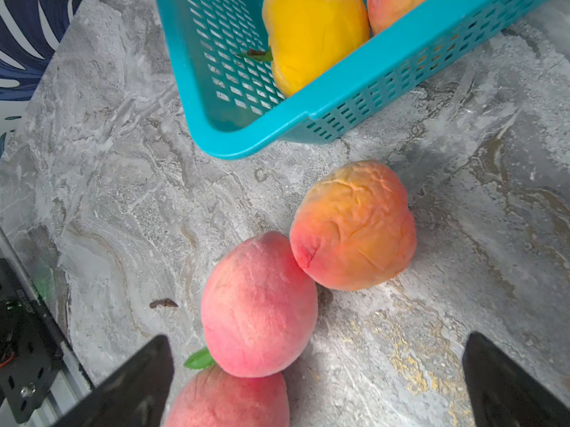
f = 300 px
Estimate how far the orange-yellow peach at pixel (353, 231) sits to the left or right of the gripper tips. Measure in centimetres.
right: 1.5 centimetres
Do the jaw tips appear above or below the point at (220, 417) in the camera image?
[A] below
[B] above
[B] above
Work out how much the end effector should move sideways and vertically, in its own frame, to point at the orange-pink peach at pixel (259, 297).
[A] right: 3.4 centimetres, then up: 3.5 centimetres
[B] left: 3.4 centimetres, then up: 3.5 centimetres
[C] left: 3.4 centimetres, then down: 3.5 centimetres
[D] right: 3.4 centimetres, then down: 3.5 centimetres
[C] left: 3.4 centimetres, then down: 3.5 centimetres
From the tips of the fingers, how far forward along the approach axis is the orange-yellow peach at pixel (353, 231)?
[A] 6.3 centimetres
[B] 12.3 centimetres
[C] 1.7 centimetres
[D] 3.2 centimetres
[A] 6.3 centimetres
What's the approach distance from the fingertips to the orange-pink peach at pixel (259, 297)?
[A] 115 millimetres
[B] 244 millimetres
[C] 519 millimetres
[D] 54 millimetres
[D] 54 millimetres
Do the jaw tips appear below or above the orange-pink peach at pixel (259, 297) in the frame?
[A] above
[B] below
[B] below
